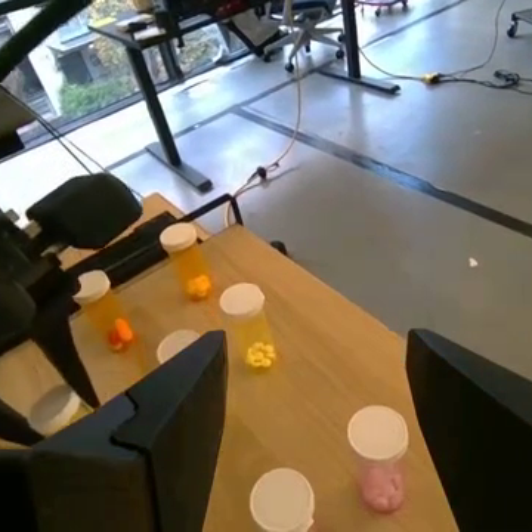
Prompt: I need to line up with the yellow bottle at [179, 235]. How far sideways?
(A) left 8.5 cm
(B) right 8.5 cm
Response: A

Prompt: Seen from my wrist camera, is the pink bottle at [377, 430] above or below my line, and how far?
(A) up 8.5 cm
(B) down 8.5 cm
Response: B

Prompt: Determine whether the gripper is lined up with the white cap at [281, 492] to a tolerance of 5 cm.
(A) No
(B) Yes
Response: A

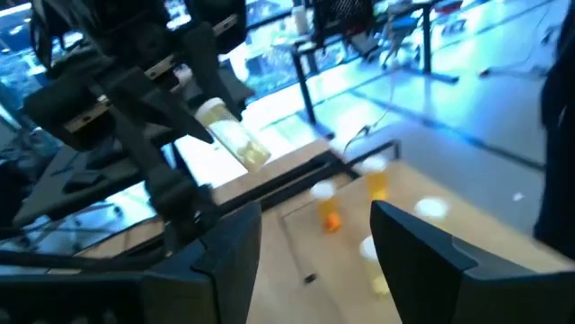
Prompt: I need to line up with the white cap at [322, 192]. How far sideways?
(A) left 2.2 cm
(B) right 2.2 cm
Response: B

